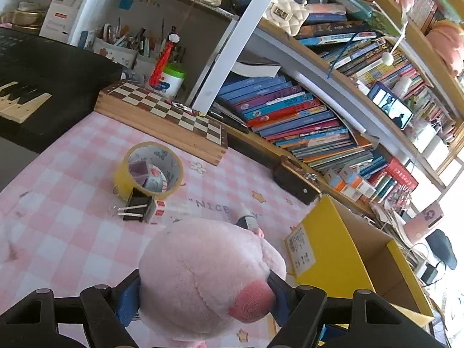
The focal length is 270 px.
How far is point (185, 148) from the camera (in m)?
0.541
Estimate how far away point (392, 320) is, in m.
0.068
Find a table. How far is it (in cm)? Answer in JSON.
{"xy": [44, 224], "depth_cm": 26.4}
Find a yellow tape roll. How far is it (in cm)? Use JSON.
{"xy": [149, 175], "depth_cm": 35.2}
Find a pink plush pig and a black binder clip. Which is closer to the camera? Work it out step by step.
Pink plush pig: at (208, 277), depth ≈ 11.4 cm
Black binder clip: at (140, 207), depth ≈ 32.6 cm
Compare the depths: 11.4 < 32.6
Closer: pink plush pig
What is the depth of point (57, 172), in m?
0.329
